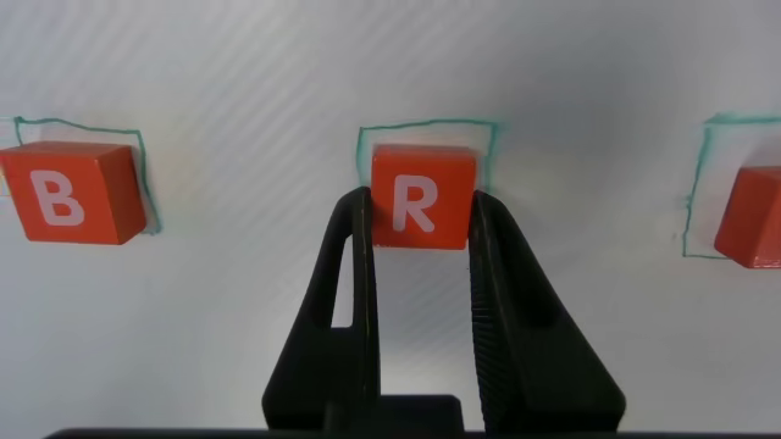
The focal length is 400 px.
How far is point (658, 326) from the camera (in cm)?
14.9
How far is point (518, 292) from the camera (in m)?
0.09
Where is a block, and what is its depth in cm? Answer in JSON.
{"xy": [424, 176], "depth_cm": 11.3}
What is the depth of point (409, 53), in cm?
11.3
